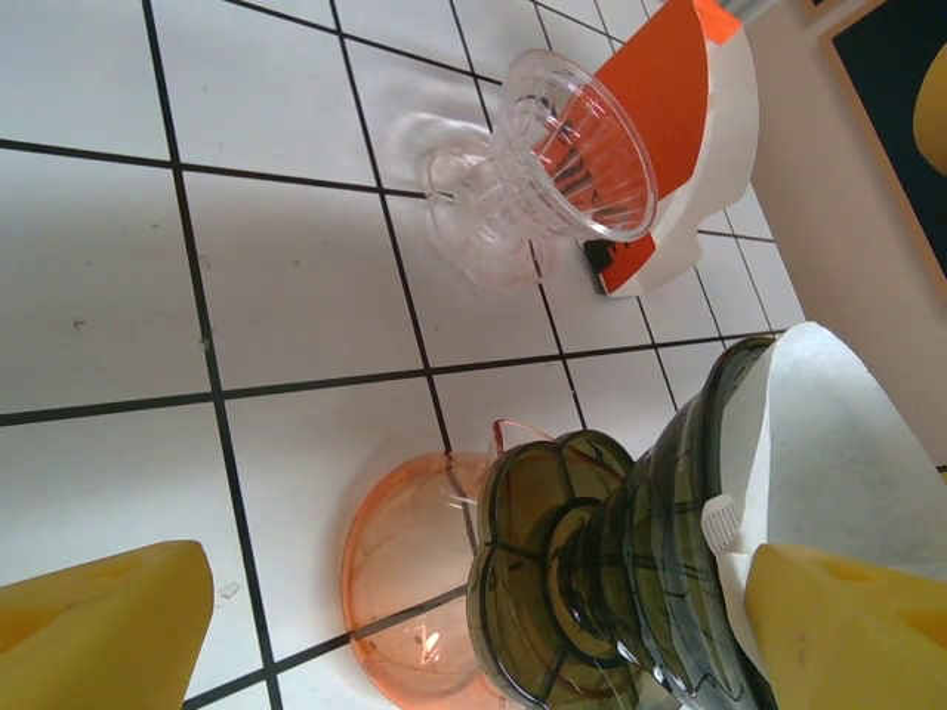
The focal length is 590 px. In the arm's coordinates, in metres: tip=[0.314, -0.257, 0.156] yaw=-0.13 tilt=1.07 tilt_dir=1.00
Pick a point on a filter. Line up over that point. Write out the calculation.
Filter: pixel (844, 444)
Going straight down, the gripper lands at: (212, 608)
Gap right in the image ≈ 0.101 m
Gap up in the image ≈ 0.034 m
Image right, in the arm's axes = (cos(yaw), sin(yaw)) = (cos(-0.13), sin(-0.13)) = (0.992, -0.130)
Image up, in the arm's axes = (-sin(yaw), cos(yaw)) = (0.130, 0.992)
Move = gap right × image right + gap up × image up = 0.101 × (0.992, -0.130) + 0.034 × (0.130, 0.992) = (0.105, 0.021) m
Goal = tip + move = (0.314, -0.257) + (0.105, 0.021) = (0.419, -0.236) m
Length of the move = √(0.105² + 0.021²) = 0.107 m
Lined up to begin with (within 0.02 m)? 0.107 ≥ 0.02, so no
